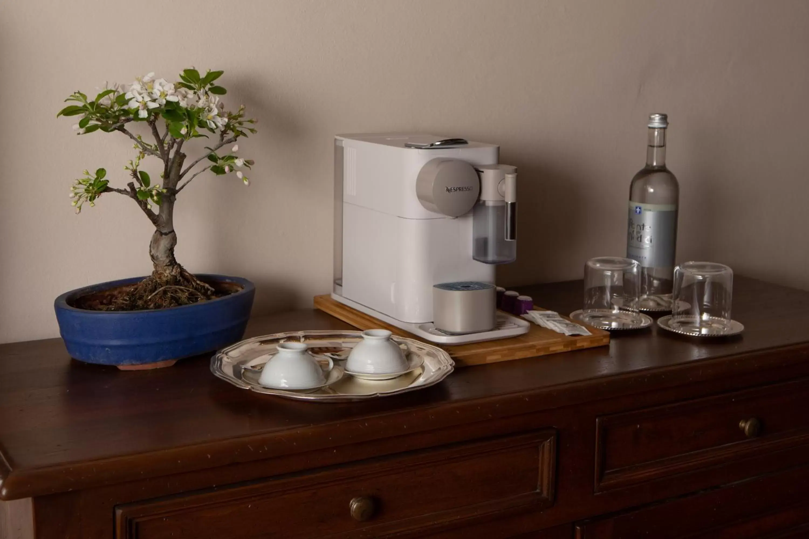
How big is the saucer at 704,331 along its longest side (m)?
It comes to about 0.12 metres.
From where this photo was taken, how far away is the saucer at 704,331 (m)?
1.97 metres or so.
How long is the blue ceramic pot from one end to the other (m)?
It's 0.25 metres long.
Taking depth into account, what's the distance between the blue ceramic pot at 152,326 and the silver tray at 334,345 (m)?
About 0.25 metres.
